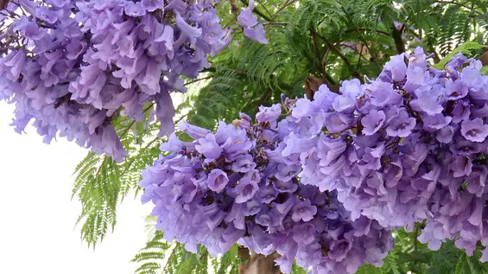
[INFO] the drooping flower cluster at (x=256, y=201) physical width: 13.9cm
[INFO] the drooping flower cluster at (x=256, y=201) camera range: 113.7cm
